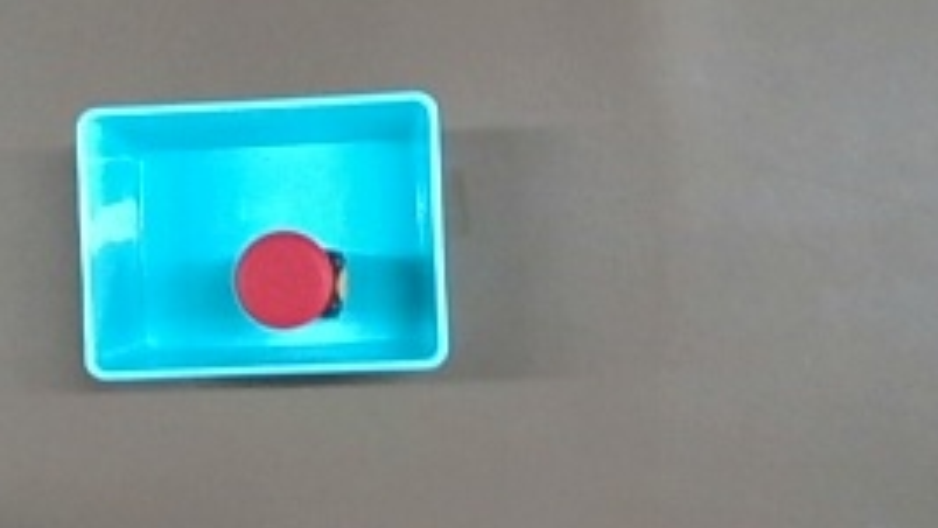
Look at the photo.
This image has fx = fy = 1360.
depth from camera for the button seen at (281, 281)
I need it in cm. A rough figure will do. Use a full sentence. Relative to the camera, the button seen at (281, 281) sits at a depth of 53cm.
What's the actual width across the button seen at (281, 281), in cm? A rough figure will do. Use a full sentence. The estimated width of the button seen at (281, 281) is 4cm.
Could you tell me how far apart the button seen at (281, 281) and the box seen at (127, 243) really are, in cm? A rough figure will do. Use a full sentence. The segment joining the button seen at (281, 281) and the box seen at (127, 243) has a length of 10cm.
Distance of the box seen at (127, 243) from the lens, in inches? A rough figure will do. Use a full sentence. Measured from the camera, the box seen at (127, 243) is 23in away.
